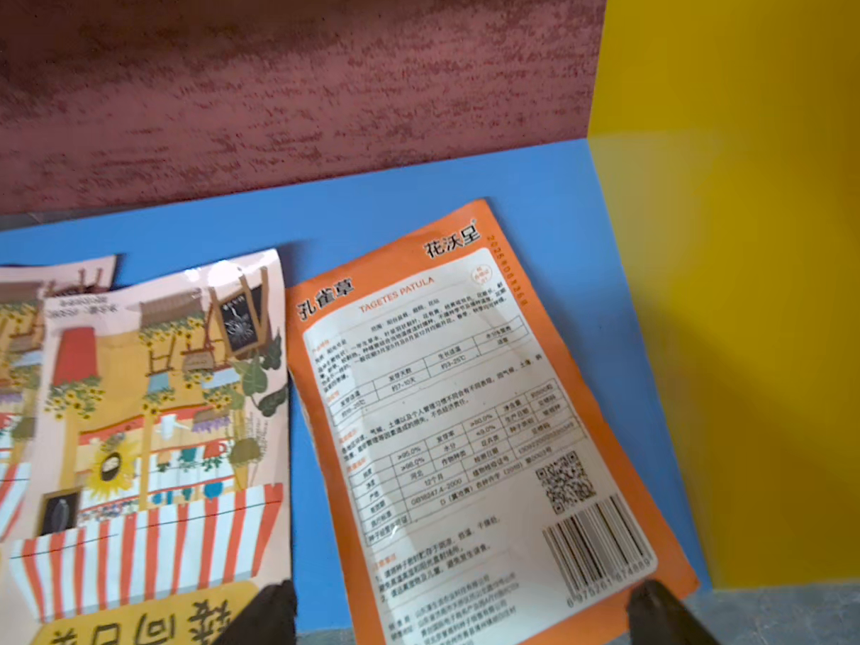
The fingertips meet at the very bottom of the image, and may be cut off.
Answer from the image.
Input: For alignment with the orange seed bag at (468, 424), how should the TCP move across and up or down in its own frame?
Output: right by 0.4 centimeters; down by 2.3 centimeters
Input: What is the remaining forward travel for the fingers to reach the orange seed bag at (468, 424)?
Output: 9.1 centimeters
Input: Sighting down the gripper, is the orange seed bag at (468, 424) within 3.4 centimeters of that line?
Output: yes
